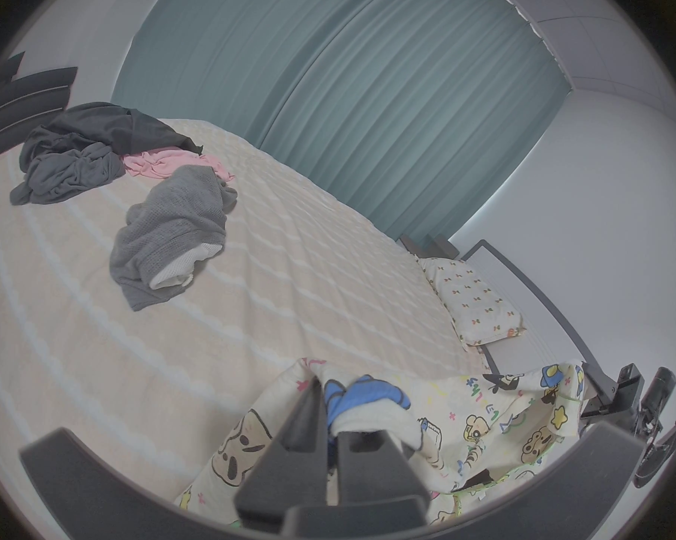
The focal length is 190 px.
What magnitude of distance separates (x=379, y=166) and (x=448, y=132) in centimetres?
58.7

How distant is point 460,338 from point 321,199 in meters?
0.903

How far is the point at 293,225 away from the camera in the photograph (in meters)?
0.516

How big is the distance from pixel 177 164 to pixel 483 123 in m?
1.838

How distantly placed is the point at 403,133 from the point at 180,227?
1466 mm

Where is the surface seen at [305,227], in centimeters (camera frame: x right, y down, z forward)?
(-9.5, -12.8, 56.9)

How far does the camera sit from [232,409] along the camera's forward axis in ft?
0.498

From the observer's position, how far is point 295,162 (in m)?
1.262

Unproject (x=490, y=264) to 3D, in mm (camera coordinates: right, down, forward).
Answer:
(1024, -43, 1109)

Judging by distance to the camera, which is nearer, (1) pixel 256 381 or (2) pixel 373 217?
(1) pixel 256 381

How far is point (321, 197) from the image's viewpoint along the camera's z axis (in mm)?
917

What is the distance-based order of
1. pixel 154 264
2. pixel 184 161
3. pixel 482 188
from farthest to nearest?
pixel 482 188, pixel 184 161, pixel 154 264

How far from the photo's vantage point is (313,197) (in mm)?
844

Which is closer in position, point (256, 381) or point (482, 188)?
point (256, 381)

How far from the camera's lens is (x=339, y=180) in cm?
134.8

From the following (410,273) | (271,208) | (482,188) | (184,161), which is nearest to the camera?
(184,161)

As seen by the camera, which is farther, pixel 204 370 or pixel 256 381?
pixel 256 381

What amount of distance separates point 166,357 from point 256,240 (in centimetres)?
27.7

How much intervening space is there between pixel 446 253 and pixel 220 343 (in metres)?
1.544

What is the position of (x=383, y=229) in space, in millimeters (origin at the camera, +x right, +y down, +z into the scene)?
(383, -337, 1583)

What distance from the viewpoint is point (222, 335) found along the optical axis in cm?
20.2

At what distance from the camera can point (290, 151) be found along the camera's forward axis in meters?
1.213

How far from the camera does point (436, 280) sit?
3.425 feet
